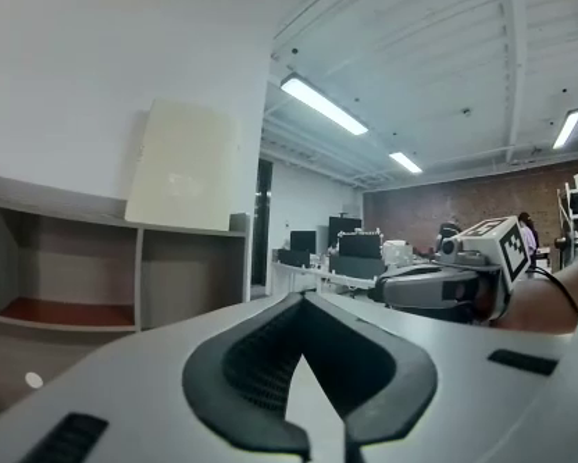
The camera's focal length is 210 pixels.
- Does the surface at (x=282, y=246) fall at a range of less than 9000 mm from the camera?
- Yes.
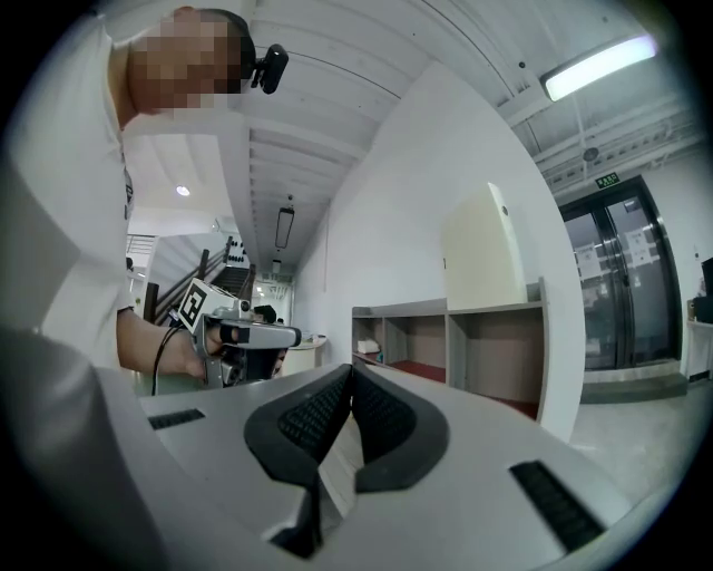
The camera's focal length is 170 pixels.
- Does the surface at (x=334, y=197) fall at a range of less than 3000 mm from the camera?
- Yes.
